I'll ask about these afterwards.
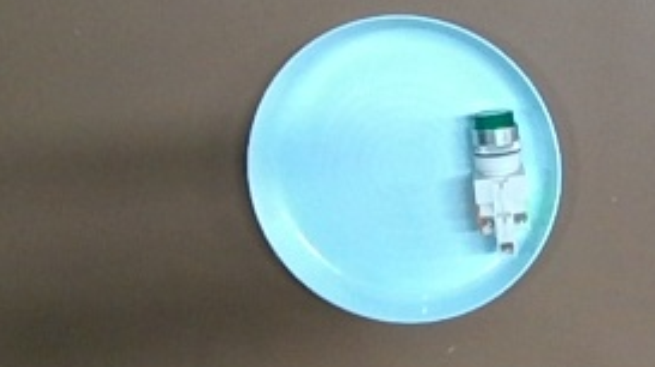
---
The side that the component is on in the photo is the right.
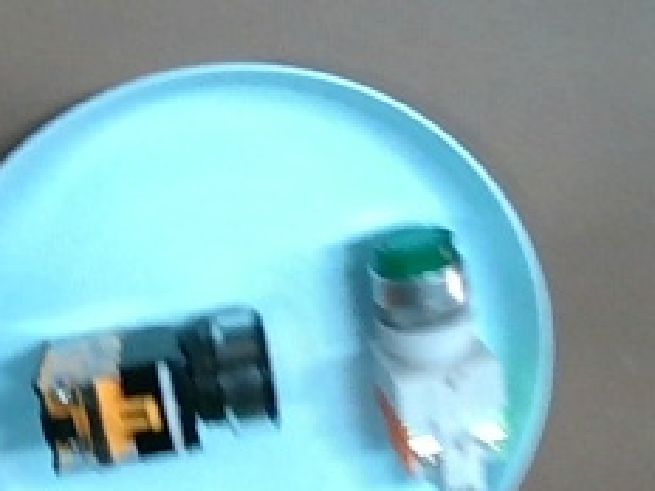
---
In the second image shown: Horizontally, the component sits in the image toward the left.
